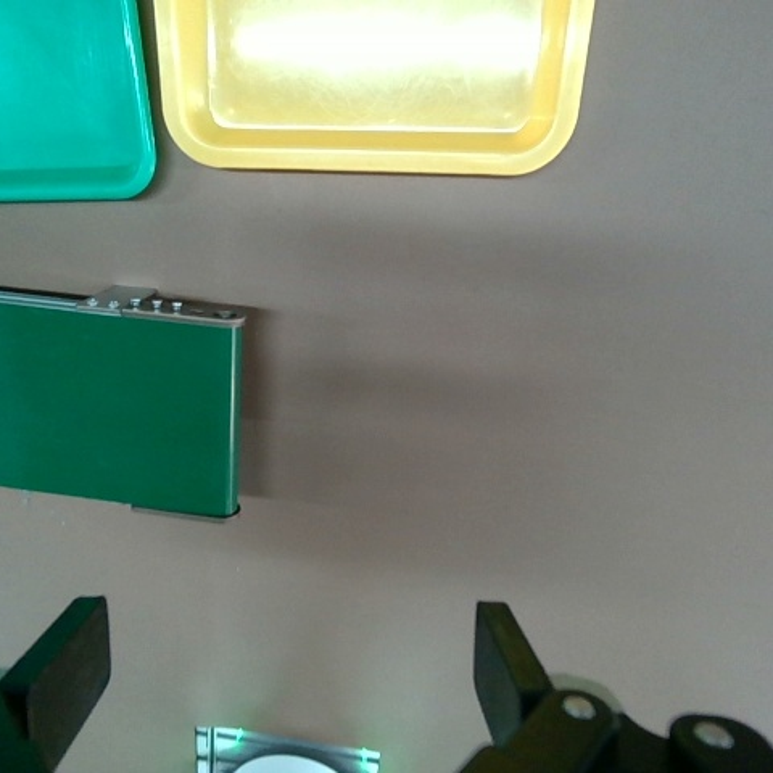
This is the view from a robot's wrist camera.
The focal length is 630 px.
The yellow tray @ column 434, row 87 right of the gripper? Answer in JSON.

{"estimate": true}

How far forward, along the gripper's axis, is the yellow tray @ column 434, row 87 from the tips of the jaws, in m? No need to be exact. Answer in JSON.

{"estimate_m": 0.27}

